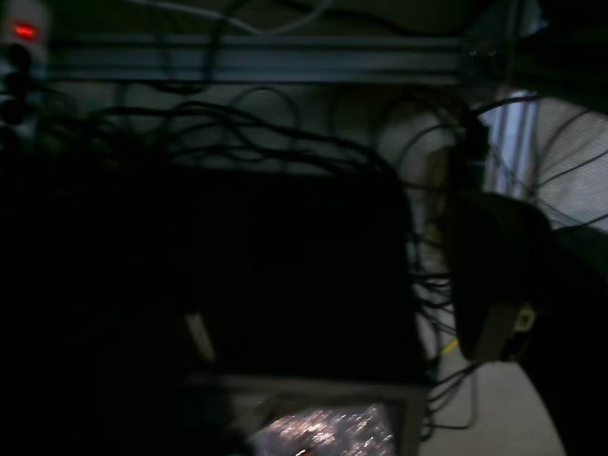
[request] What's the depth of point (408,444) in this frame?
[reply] Maybe 0.263 m.
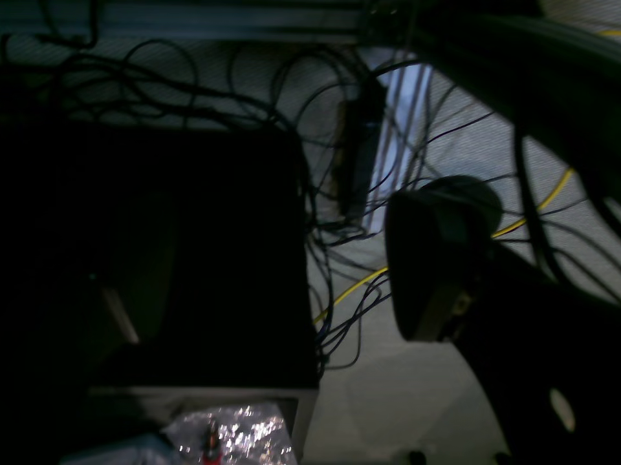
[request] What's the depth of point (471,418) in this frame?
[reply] Maybe 1.451 m.
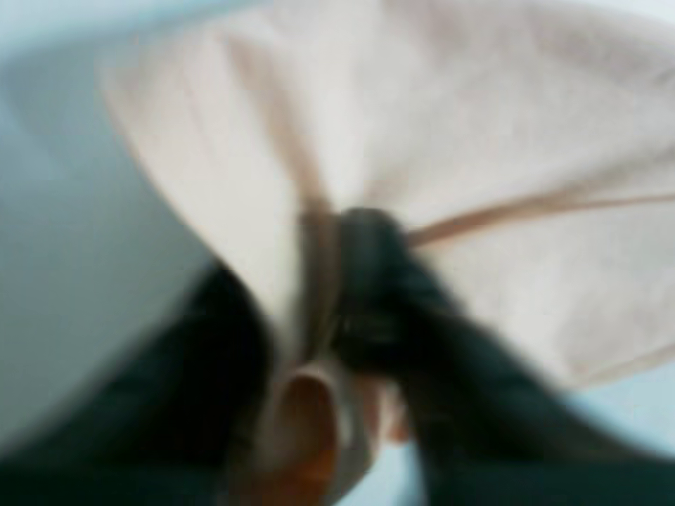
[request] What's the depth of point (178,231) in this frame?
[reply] Maybe 0.104 m.
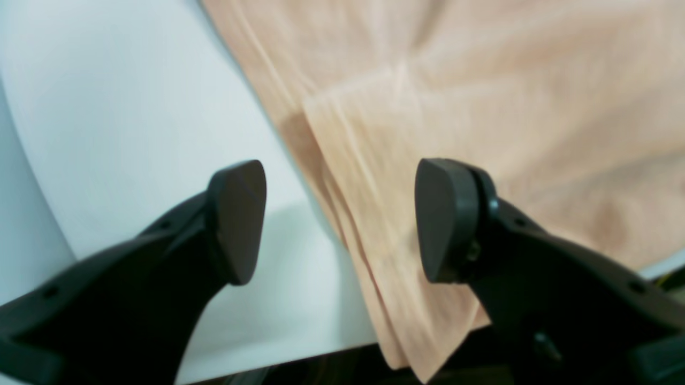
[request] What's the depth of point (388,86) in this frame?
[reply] Maybe 0.179 m.
